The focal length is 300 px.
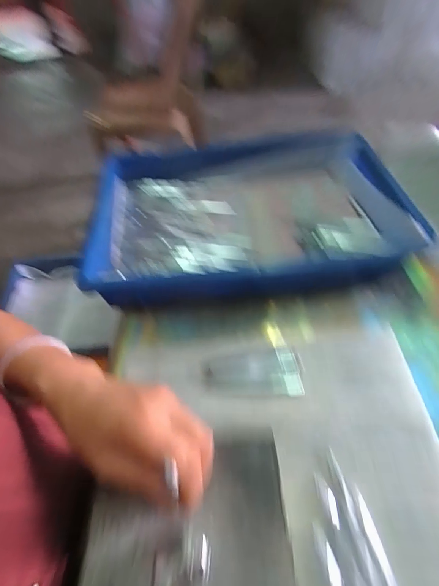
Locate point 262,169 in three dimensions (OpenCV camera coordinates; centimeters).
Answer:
(7.7, -22.0, 52.9)

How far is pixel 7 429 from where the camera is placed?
208 millimetres

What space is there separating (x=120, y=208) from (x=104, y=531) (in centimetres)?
44.2

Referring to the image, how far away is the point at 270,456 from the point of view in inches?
9.65

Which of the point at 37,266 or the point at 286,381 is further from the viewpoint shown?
the point at 37,266

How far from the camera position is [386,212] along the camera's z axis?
0.442 m

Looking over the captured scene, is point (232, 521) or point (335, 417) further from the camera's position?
point (335, 417)

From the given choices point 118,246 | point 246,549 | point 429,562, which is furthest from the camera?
point 118,246

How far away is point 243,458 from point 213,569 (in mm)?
72

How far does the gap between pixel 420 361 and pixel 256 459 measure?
232 mm

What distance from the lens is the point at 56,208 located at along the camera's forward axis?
1.513 m

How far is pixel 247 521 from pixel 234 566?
0.027 m

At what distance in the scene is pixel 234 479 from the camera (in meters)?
0.236

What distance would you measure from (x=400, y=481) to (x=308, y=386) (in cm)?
10.9

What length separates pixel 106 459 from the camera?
0.669 feet

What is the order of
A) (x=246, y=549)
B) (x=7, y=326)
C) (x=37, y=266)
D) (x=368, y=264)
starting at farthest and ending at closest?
(x=37, y=266) → (x=368, y=264) → (x=7, y=326) → (x=246, y=549)

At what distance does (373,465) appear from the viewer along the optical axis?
0.916ft

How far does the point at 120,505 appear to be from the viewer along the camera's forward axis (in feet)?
0.720

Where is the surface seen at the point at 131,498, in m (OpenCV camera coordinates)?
(-0.064, 0.148, 0.214)

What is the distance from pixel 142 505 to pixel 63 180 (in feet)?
5.938

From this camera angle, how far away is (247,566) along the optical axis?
0.682 ft

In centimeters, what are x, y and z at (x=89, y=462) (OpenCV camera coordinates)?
(-9.1, 11.8, 20.7)

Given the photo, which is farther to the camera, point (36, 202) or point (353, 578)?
point (36, 202)
